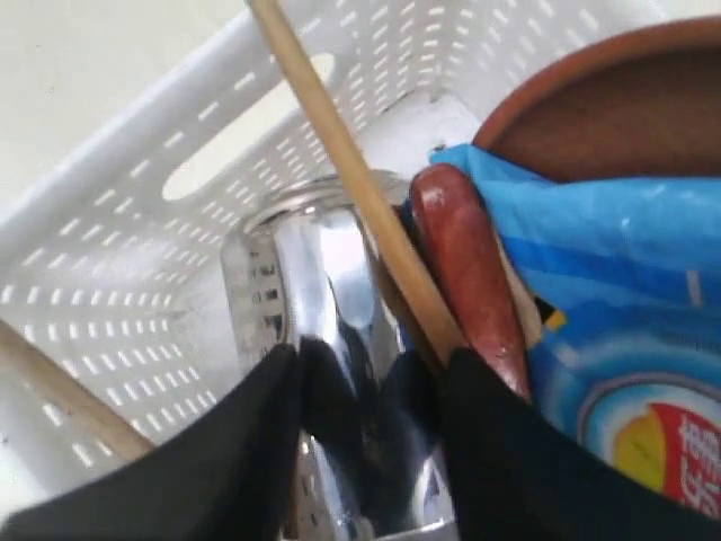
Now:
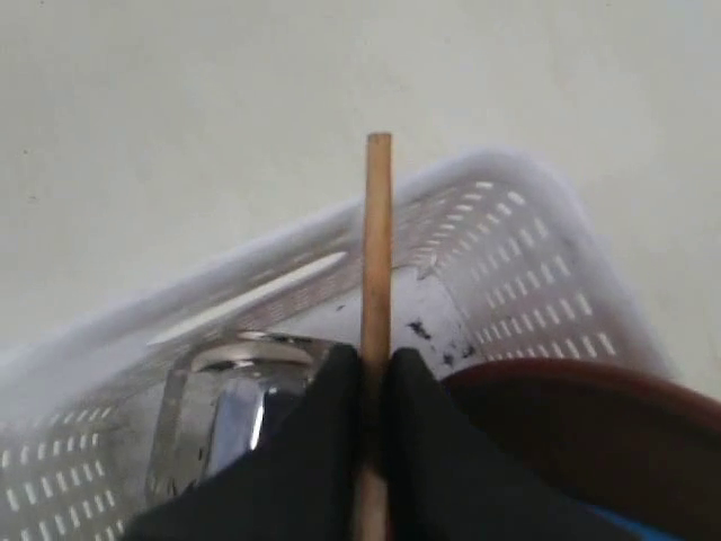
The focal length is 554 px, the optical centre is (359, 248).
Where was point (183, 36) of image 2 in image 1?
out of view
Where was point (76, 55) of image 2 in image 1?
out of view
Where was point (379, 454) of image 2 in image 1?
on the gripper
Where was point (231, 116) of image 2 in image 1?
out of view
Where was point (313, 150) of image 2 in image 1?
out of view
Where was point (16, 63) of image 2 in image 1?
out of view
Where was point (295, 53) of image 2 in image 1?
out of view
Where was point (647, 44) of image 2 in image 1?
out of view
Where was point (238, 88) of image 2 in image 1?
out of view
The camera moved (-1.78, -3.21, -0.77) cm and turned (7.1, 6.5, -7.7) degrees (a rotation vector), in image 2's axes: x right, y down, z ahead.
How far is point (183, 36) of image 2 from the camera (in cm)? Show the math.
Match in image 1: out of view, so can't triangulate
Depth by eye: about 21.6 cm
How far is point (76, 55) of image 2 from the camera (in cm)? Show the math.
Match in image 1: out of view, so can't triangulate
Depth by eye: about 21.0 cm
